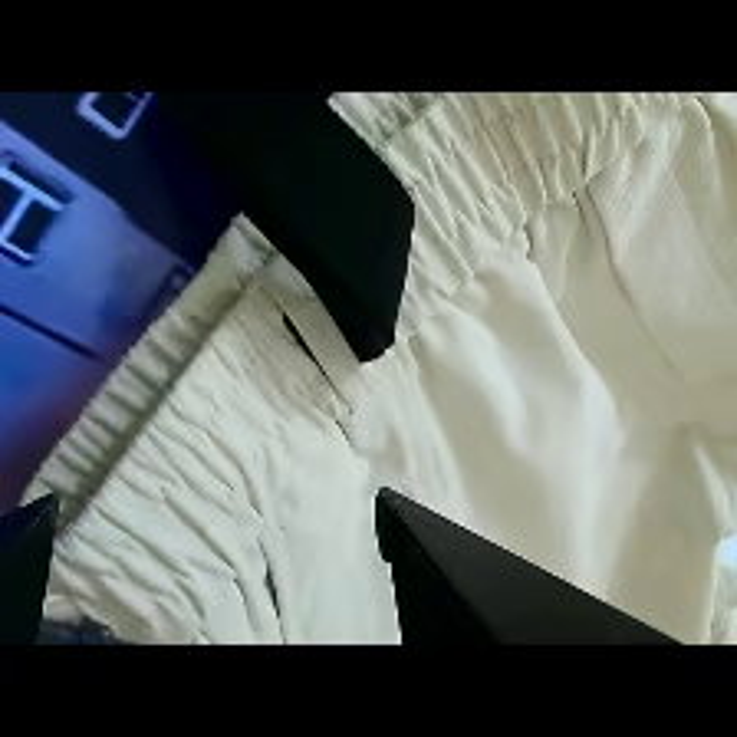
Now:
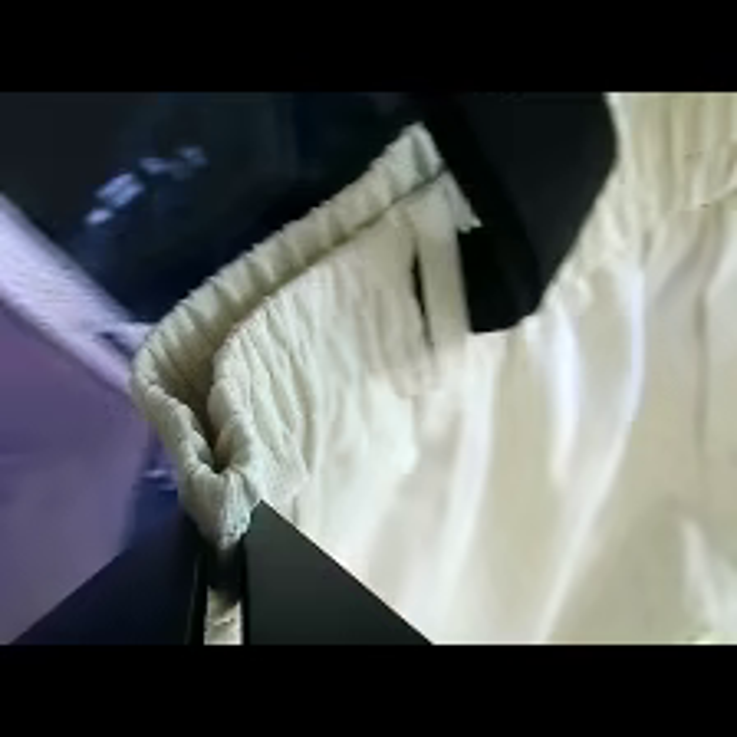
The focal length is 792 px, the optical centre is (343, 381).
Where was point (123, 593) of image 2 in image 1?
on the gripper
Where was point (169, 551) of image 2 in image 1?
on the gripper
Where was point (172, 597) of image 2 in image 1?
on the gripper
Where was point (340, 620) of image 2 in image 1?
on the gripper
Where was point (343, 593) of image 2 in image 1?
on the gripper
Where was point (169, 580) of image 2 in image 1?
on the gripper
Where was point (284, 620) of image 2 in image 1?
on the gripper
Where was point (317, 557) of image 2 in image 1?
on the gripper
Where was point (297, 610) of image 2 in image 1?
on the gripper
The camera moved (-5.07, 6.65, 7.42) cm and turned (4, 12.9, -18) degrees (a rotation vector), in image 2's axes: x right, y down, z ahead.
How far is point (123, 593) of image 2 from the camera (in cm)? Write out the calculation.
Same point in image 1: it moves with the camera, so can't triangulate
Depth by eye ≈ 11.2 cm
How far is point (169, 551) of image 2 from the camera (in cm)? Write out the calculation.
Same point in image 1: it moves with the camera, so can't triangulate
Depth by eye ≈ 12.8 cm
